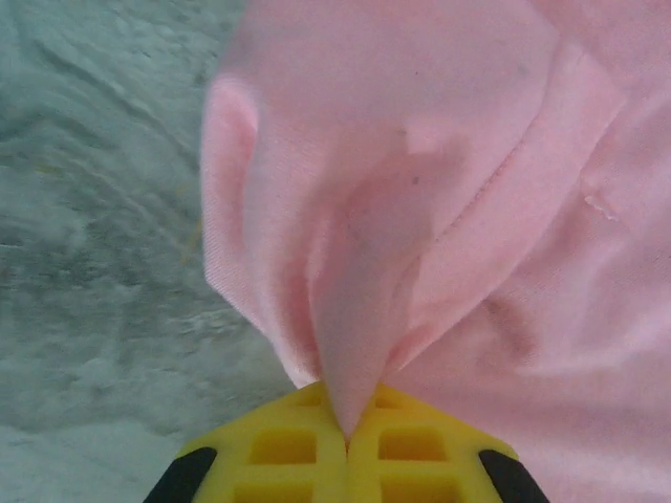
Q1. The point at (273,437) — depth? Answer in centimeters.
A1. 7.0 cm

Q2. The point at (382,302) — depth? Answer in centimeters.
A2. 9.5 cm

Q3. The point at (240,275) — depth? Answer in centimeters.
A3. 9.9 cm

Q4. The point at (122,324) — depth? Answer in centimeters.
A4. 10.0 cm

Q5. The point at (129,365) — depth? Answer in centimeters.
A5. 10.0 cm

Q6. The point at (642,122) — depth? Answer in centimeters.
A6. 10.6 cm

